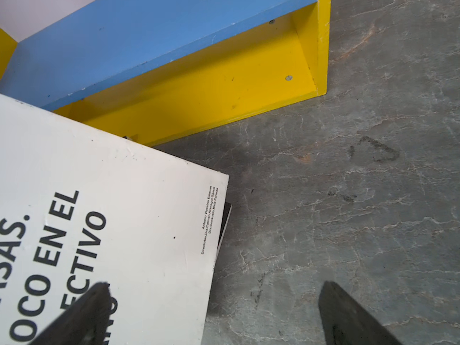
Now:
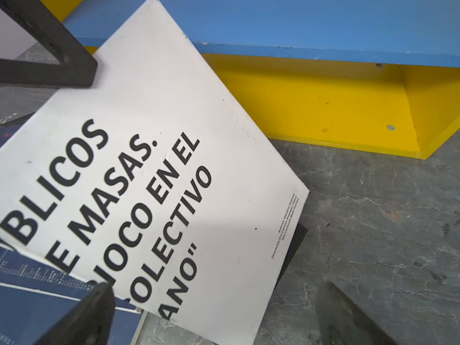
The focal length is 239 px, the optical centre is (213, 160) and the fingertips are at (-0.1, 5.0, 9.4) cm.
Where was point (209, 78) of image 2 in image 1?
[67, 128]
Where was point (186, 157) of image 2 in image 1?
[68, 213]
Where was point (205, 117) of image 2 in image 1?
[77, 166]
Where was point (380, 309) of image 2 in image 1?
[305, 247]
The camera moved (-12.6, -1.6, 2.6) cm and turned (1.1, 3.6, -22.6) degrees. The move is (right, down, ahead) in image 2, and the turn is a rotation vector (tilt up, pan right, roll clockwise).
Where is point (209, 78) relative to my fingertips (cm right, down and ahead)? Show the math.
In image 1: (67, 128)
Lens distortion: small
Without the rotation = (67, 128) rotated by (-1.1, -3.6, 22.6) degrees = (71, 73)
Shift in x = 71 - 209 = -138 px
Pixels from centre = 71 - 213 = -142 px
Depth = (focal length * move right - pixels from centre * move ahead) / shift = (239 * (-12.6) - (-142) * 2.6) / (-138) = (-3011.4 - (-369.2)) / (-138) = -2642.2 / (-138) = 19.1 cm
Right of the camera: about -0.3 cm
Down from the camera: about -6.1 cm
Offset = (right, down, depth) - fingertips = (-0.3, -6.1, 19.1) - (-0.1, 5.0, 9.4) = (-0.2, -11.1, 9.7) cm
Is that point where the fingertips would close? no
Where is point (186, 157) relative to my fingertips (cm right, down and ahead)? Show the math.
In image 1: (68, 213)
Lens distortion: small
Without the rotation = (68, 213) rotated by (-1.1, -3.6, 22.6) degrees = (36, 154)
Shift in x = 36 - 186 = -150 px
Pixels from centre = 36 - 213 = -177 px
Depth = (focal length * move right - pixels from centre * move ahead) / shift = (239 * (-12.6) - (-177) * 2.6) / (-150) = (-3011.4 - (-460.2)) / (-150) = -2551.2 / (-150) = 17.0 cm
Right of the camera = (x - centre x) * depth / focal length = (186 - 213) * 17.0 / 239 = -1.9 cm
Down from the camera = (y - centre y) * depth / focal length = (157 - 160) * 17.0 / 239 = -0.2 cm
Offset = (right, down, depth) - fingertips = (-1.9, -0.2, 17.0) - (-0.1, 5.0, 9.4) = (-1.8, -5.2, 7.6) cm
Is that point where the fingertips would close? no
